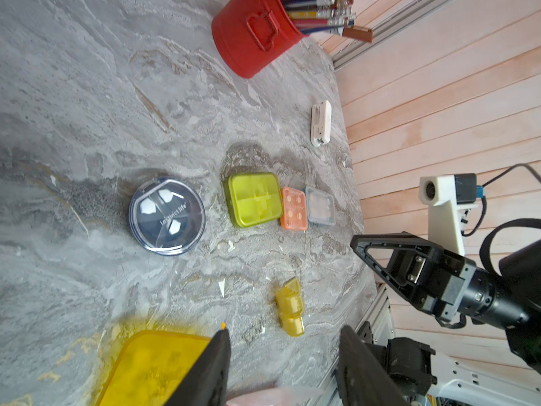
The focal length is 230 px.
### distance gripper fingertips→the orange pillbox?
29.5 centimetres

